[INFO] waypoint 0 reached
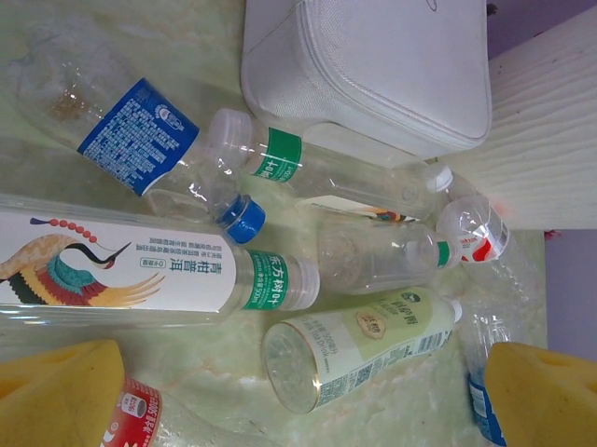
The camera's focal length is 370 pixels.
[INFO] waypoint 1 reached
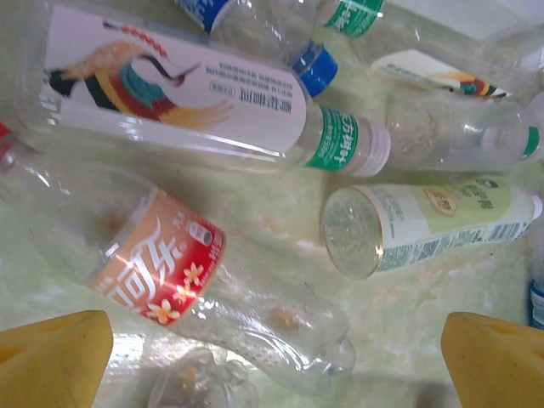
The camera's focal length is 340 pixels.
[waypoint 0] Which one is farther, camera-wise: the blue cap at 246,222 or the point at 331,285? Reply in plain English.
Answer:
Looks like the point at 331,285.
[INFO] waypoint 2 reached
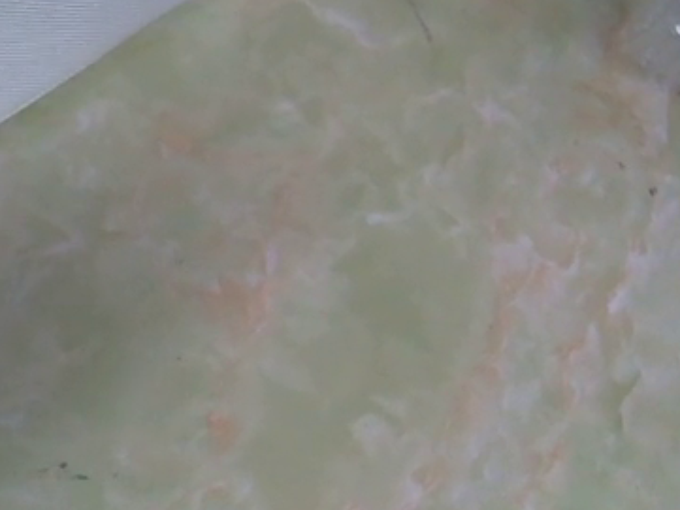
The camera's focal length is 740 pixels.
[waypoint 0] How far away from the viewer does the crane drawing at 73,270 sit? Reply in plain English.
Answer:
The camera is 6 in from the crane drawing at 73,270.
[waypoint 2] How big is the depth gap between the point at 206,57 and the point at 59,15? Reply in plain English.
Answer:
It's 2 in deeper.
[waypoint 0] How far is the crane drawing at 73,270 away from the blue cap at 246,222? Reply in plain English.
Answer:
Best guess: 4 in.
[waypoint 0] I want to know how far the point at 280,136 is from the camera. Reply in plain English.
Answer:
Roughly 10 in from the viewpoint.
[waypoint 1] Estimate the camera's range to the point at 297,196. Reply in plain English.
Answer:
The depth is 10 in.
